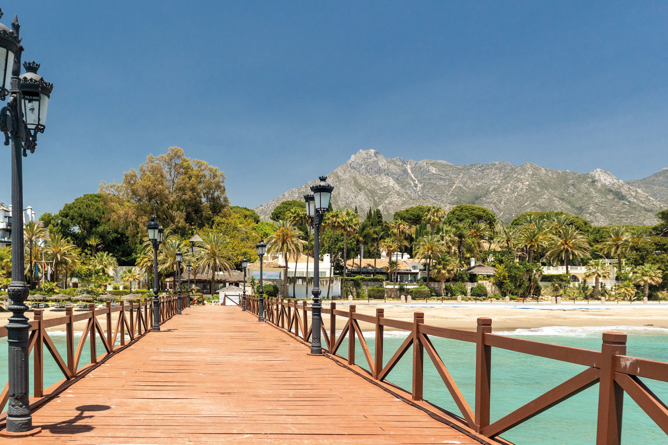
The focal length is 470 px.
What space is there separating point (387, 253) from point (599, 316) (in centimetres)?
3602

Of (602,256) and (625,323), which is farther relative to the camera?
(602,256)

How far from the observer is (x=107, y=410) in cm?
525

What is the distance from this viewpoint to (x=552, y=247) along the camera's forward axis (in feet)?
188

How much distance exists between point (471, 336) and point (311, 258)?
155ft

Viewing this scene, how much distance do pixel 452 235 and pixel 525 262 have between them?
924cm

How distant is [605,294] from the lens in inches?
2155

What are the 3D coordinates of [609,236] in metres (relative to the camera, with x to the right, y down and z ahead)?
(41.14, 2.21, 70.70)

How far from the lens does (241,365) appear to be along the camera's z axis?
8.63 meters

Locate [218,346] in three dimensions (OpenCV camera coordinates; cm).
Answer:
(-282, 302, 1134)

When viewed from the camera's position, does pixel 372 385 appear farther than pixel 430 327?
Yes

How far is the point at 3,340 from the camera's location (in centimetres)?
2795

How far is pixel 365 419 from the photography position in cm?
505

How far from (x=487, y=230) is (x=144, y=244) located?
52030 millimetres

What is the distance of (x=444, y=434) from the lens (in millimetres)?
4526

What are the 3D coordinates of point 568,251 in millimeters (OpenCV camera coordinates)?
(27806, 3543, 56090)

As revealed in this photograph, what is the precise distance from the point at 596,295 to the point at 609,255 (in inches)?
690

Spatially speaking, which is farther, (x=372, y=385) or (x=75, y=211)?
(x=75, y=211)

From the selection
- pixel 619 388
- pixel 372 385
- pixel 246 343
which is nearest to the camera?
pixel 619 388

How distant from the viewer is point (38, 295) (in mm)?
37149

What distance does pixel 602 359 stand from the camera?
2928mm

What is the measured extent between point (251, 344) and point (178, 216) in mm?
39284

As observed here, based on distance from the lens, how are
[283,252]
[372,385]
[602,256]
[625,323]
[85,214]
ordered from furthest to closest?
[602,256]
[85,214]
[283,252]
[625,323]
[372,385]
